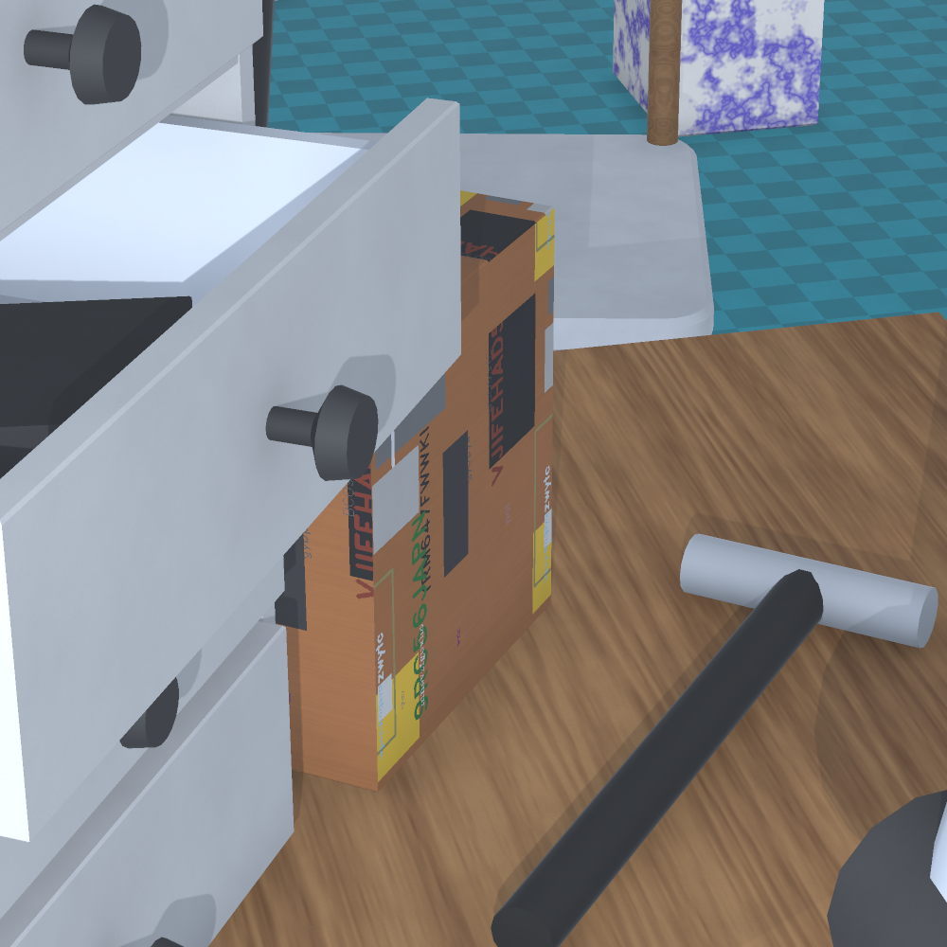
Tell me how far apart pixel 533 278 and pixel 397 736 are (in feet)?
0.644

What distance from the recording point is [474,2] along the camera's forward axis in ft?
14.582

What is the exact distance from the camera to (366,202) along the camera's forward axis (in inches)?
34.66

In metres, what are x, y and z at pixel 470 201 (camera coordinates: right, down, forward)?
(-0.001, -0.113, 1.203)

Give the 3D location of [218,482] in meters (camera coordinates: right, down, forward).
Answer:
(-0.071, 0.002, 0.806)

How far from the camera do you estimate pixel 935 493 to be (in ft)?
4.519

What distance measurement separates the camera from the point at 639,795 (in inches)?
43.51

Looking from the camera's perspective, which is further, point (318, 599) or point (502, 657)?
point (502, 657)

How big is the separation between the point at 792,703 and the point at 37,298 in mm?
376

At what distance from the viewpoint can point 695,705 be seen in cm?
116.0

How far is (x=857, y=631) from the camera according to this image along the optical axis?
1253 mm

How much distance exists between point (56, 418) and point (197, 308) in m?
0.099

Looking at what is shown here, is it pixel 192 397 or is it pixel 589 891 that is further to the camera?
pixel 589 891

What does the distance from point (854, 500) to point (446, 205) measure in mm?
474

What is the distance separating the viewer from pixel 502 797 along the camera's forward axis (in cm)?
114.7

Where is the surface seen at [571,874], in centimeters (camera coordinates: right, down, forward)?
(3.6, 14.6, 105.9)

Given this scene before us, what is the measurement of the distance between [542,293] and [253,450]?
1.296 feet

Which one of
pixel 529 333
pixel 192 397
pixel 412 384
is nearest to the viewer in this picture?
pixel 192 397

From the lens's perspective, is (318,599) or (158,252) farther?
(318,599)

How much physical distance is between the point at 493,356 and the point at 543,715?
0.499ft

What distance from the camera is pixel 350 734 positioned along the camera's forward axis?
1.143 meters

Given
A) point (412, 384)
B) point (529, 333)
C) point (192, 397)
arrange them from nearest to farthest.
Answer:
point (192, 397) → point (412, 384) → point (529, 333)

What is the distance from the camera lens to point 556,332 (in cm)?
225.5
